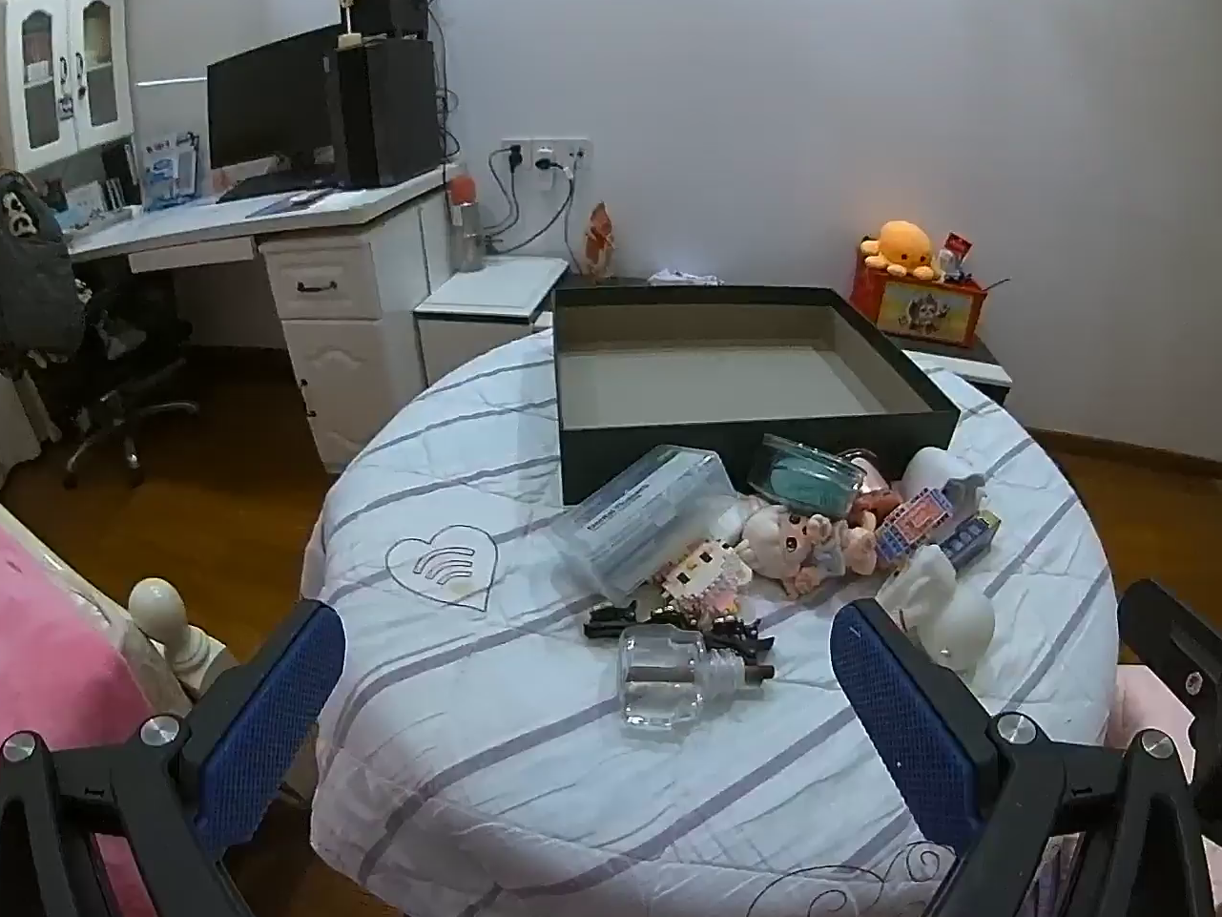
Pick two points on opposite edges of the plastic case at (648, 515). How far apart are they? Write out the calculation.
Actual size ≈ 9.0 cm
Edges: (577, 570), (720, 461)
Size in the image = √((720 - 577)² + (570 - 461)²) = 180 px
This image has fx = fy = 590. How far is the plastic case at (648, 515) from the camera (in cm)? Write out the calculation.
Depth = focal length × actual size / size in the image = 590 × 9.0 / 180 = 29.5 cm
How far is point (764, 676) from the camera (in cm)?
24.3
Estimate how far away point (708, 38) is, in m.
1.175
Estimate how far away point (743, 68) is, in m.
1.201
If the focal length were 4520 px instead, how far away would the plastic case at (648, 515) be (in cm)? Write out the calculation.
Depth = focal length × actual size / size in the image = 4520 × 9.0 / 180 = 226.0 cm
